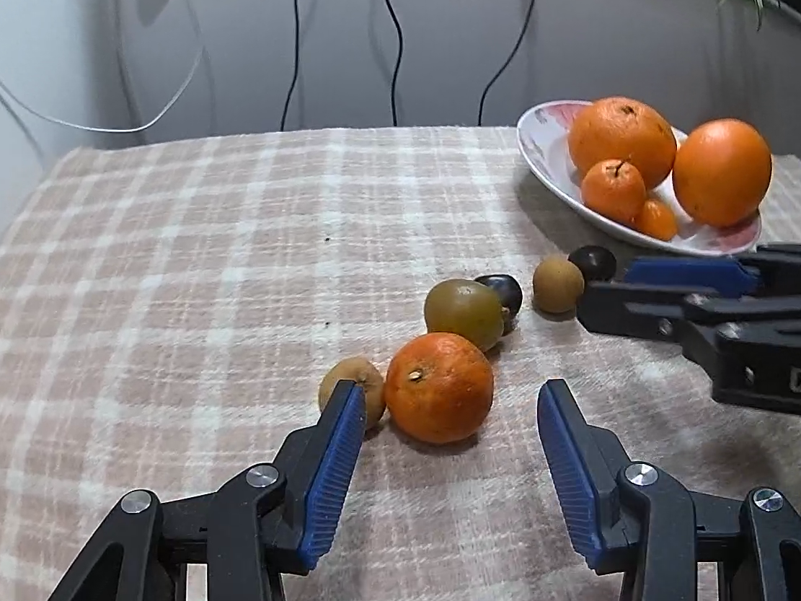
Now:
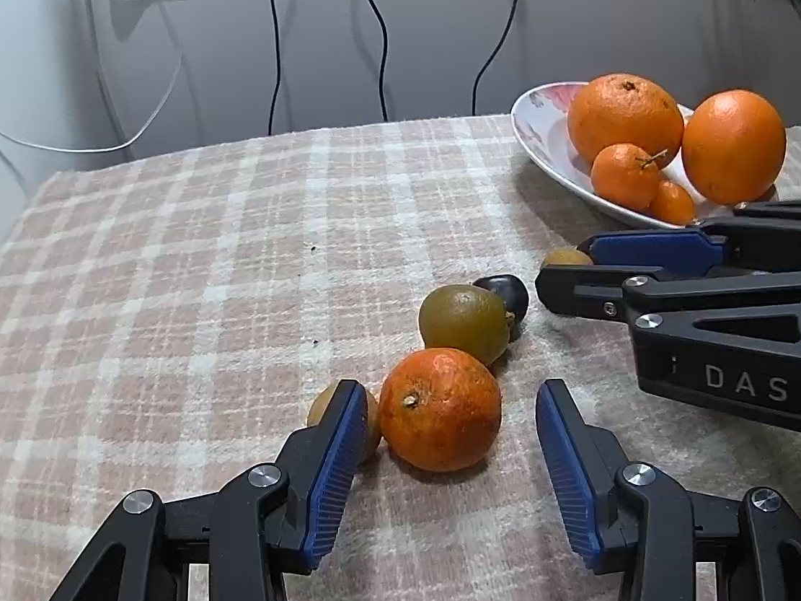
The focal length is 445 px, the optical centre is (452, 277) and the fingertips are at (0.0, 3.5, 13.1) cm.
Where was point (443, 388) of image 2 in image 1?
[445, 366]
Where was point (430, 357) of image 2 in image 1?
[433, 339]
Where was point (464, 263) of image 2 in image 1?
[465, 262]
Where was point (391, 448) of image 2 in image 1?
[393, 420]
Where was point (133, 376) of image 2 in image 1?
[152, 345]
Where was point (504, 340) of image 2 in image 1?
[498, 332]
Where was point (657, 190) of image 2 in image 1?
[641, 207]
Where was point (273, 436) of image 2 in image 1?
[285, 405]
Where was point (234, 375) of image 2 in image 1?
[250, 349]
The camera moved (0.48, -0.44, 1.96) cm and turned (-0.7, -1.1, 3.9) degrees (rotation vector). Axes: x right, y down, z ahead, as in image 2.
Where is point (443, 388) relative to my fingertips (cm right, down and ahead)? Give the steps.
In image 1: (445, 366)
Lens distortion: small
With the camera's turn undone = (445, 366) rotated by (0.7, 1.1, -3.9) degrees = (459, 360)
Shift in y = 360 - 388 = -28 px
Pixels from centre = 360 - 277 = 83 px
Depth = (focal length × move down - pixels from centre × move ahead) / shift = (445 × (-0.44) - 83 × 1.96) / (-28) = (-195.8 - 162.68) / (-28) = -358.48 / (-28) = 12.8 cm
Right of the camera = (x - centre x) × depth / focal length = (443 - 452) × 12.8 / 445 = -0.3 cm
Down from the camera = (y - centre y) × depth / focal length = (388 - 277) × 12.8 / 445 = 3.2 cm
Offset = (right, down, depth) - fingertips = (-0.3, 3.2, 12.8) - (0.0, 3.5, 13.1) = (-0.3, -0.3, -0.3) cm
Would the fingertips close on that exact spot? yes
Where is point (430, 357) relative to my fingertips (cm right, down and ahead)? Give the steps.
In image 1: (433, 339)
Lens distortion: small
With the camera's turn undone = (433, 339) rotated by (0.7, 1.1, -3.9) degrees = (446, 334)
Shift in y = 334 - 357 = -23 px
Pixels from centre = 334 - 277 = 57 px
Depth = (focal length × move down - pixels from centre × move ahead) / shift = (445 × (-0.44) - 57 × 1.96) / (-23) = (-195.8 - 111.72) / (-23) = -307.52 / (-23) = 13.4 cm
Right of the camera = (x - centre x) × depth / focal length = (430 - 452) × 13.4 / 445 = -0.7 cm
Down from the camera = (y - centre y) × depth / focal length = (357 - 277) × 13.4 / 445 = 2.4 cm
Offset = (right, down, depth) - fingertips = (-0.7, 2.4, 13.4) - (0.0, 3.5, 13.1) = (-0.7, -1.1, 0.3) cm
Would the fingertips close on that exact spot? maybe
